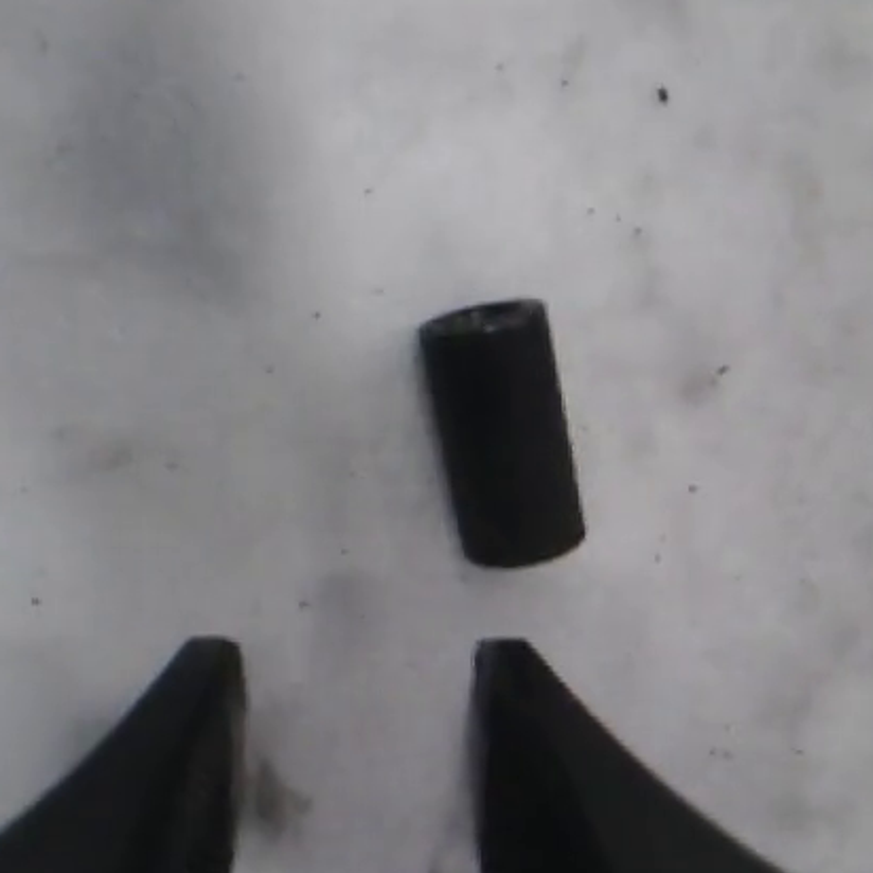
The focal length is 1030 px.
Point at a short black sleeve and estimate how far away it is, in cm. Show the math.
Location: (499, 429)
Endpoints: (478, 306), (525, 567)
Size in the image = √((525 − 478)² + (567 − 306)²) = 265 px
Actual size ≈ 3.7 cm
Distance from the camera = focal length × actual size ÷ size in the image = 1030 × 3.7 ÷ 265 = 14.4 cm
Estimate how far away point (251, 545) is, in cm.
15.1
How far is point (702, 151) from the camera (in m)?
0.152
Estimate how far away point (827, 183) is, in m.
0.157
